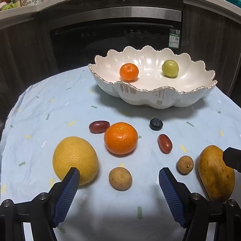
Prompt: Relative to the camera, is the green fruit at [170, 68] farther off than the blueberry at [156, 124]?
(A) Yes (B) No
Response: A

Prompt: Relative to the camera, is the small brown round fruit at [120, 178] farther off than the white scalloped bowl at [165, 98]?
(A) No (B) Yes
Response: A

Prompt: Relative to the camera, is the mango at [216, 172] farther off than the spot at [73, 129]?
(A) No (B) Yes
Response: A

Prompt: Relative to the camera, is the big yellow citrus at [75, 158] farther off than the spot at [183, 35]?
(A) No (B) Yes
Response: A

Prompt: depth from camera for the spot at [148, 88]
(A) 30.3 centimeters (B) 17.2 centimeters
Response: A

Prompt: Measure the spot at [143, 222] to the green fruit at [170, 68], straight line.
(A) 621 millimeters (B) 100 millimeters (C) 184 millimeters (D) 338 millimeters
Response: D

